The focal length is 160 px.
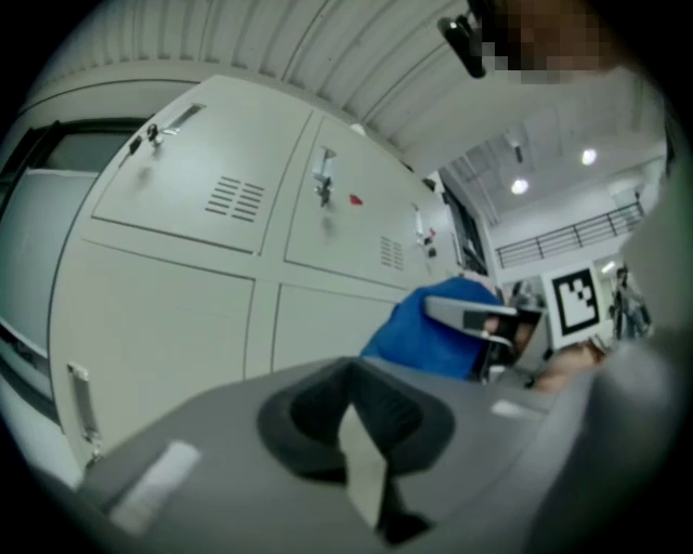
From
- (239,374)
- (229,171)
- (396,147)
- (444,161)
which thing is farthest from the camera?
(396,147)

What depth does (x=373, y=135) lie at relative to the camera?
1.155 m

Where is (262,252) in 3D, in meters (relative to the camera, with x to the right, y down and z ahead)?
(-0.108, -0.030, 0.191)

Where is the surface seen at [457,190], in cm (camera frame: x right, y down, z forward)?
(322.5, -253.8, 396.7)

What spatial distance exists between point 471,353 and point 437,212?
0.580m

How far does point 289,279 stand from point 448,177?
17.108ft

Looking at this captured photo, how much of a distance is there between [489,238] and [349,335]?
706.5 cm

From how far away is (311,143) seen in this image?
0.905 feet

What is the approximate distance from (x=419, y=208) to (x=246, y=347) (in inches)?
21.63

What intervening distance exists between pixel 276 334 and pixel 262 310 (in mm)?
34

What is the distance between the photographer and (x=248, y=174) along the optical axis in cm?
19.5

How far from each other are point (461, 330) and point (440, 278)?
1.119 ft

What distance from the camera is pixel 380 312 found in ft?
0.920

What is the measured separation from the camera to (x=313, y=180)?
259 mm

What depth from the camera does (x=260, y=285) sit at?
18.2cm

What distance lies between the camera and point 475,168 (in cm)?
343.8

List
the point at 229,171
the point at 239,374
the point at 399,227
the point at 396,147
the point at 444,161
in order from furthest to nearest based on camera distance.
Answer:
the point at 396,147 → the point at 444,161 → the point at 399,227 → the point at 229,171 → the point at 239,374

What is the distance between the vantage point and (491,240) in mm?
4842

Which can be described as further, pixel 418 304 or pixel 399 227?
pixel 399 227

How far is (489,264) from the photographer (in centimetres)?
448.4

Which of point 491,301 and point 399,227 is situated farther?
point 399,227

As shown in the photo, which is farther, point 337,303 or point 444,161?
point 444,161

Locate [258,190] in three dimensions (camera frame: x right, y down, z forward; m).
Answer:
(-0.128, -0.123, 0.200)
